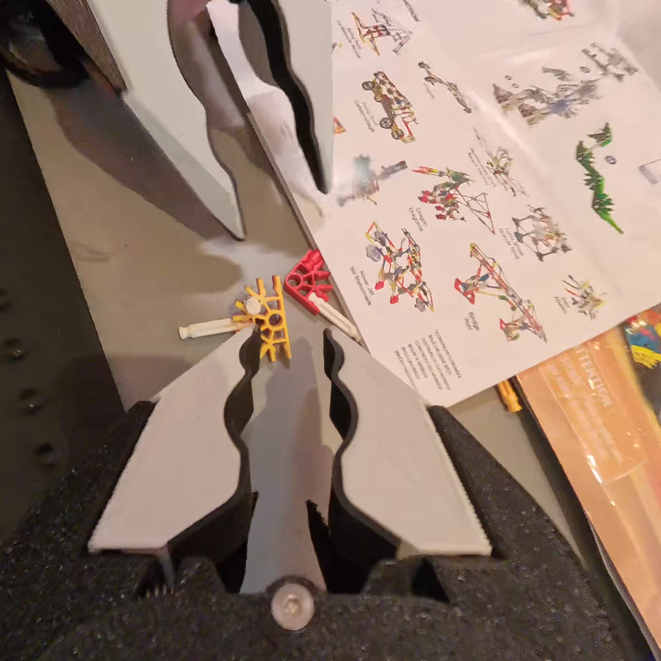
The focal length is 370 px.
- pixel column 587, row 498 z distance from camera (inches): 7.0
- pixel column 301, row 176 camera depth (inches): 8.0
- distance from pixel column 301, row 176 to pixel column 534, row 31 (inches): 8.5
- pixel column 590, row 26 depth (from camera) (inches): 12.3
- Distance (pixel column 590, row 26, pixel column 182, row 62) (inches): 11.5
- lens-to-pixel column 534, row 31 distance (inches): 11.5
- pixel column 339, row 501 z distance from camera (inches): 2.8
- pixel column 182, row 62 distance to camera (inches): 8.5
